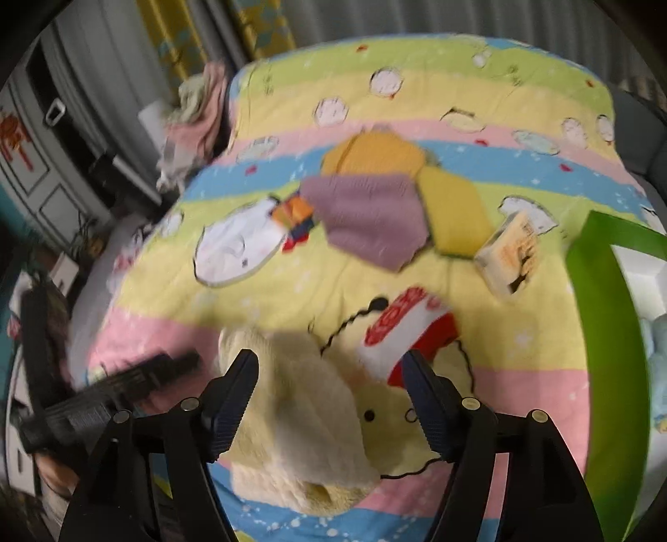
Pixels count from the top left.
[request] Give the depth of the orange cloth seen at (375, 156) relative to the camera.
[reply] about 26.8 cm
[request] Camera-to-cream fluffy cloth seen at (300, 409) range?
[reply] about 12.7 cm
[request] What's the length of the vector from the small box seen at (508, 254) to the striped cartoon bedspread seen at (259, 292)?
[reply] about 24.8 cm
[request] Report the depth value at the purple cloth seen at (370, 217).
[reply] about 22.4 cm
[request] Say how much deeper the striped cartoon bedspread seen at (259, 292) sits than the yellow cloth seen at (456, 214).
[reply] about 5.5 cm
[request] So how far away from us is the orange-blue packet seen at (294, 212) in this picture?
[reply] about 29.5 cm
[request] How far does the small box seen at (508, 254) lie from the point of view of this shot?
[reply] about 17.6 cm
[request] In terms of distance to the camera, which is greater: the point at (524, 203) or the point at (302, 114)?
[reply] the point at (302, 114)
